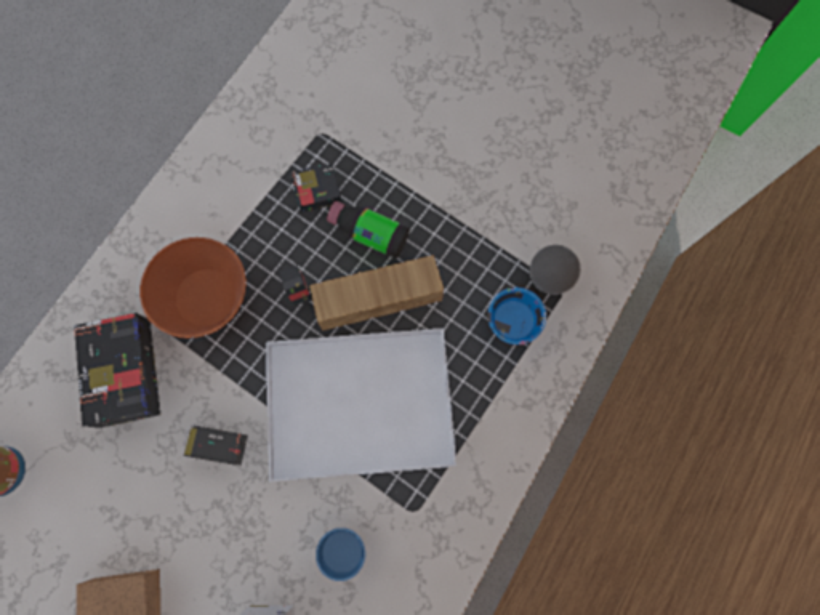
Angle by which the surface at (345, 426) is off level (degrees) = 0
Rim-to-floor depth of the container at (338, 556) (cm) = 2.2
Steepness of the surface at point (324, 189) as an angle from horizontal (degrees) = 1
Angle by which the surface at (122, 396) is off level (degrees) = 0
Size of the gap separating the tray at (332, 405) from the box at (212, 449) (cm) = 3.0
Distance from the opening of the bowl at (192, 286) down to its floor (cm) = 5.3
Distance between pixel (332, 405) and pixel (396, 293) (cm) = 16.9
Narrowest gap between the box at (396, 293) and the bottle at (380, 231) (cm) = 1.8
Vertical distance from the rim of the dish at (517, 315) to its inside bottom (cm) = 2.3
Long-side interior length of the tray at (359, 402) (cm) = 22.8
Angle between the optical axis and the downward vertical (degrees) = 15
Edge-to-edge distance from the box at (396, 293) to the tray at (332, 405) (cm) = 1.5
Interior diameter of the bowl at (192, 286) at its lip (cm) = 13.0
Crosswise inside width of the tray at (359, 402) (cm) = 17.2
